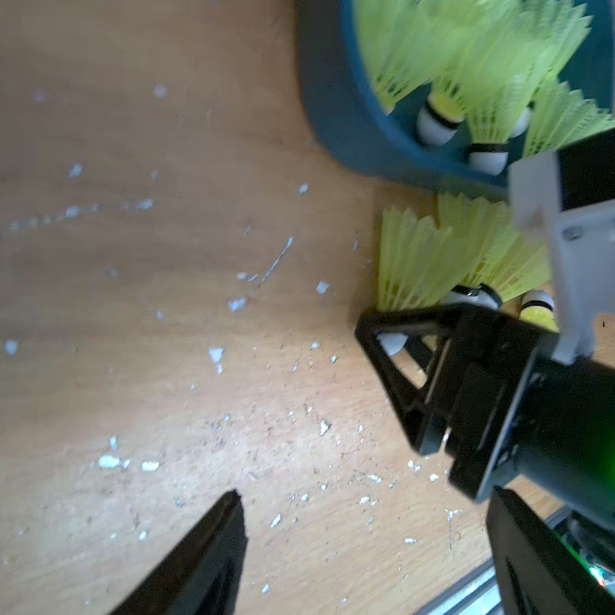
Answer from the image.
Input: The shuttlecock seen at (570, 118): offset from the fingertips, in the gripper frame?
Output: right 0.146 meters / up 0.091 meters / forward 0.205 meters
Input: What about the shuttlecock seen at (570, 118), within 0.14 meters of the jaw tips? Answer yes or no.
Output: no
